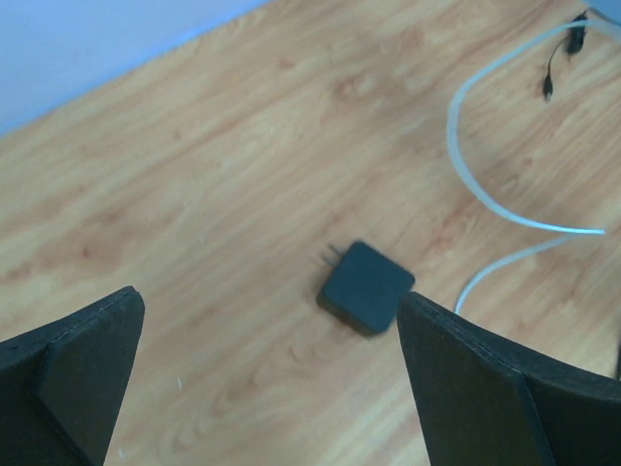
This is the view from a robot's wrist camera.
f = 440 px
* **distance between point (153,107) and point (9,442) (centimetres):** 41
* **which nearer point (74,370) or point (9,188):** point (74,370)
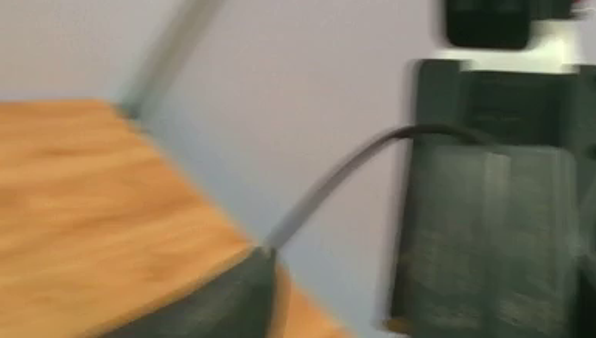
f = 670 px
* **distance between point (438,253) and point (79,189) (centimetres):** 71
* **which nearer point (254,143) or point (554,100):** point (554,100)
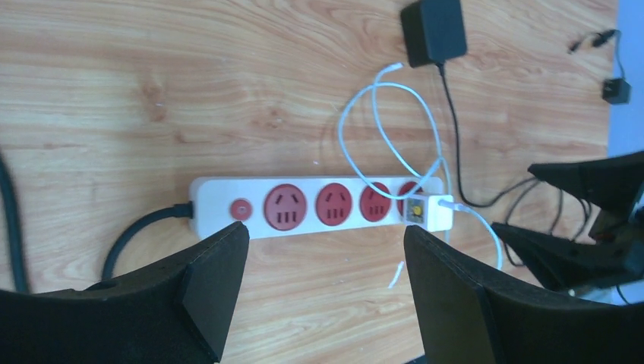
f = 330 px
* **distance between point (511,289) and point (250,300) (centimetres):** 24
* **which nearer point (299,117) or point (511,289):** point (511,289)
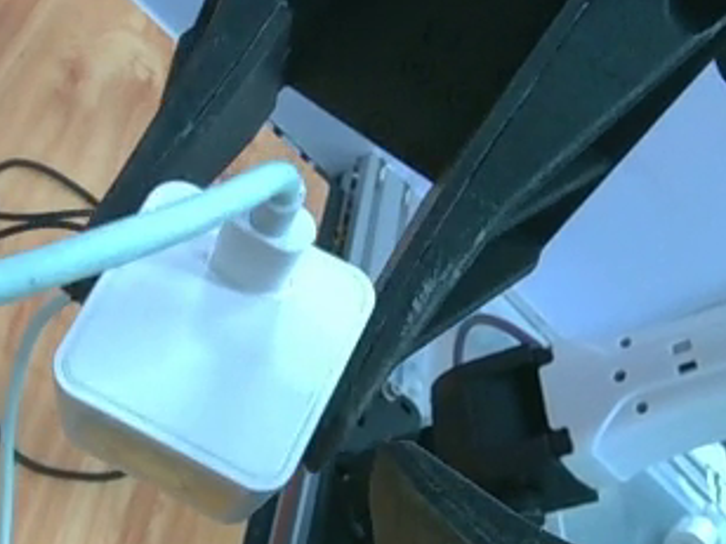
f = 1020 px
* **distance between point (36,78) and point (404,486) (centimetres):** 49
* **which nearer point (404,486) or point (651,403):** point (404,486)
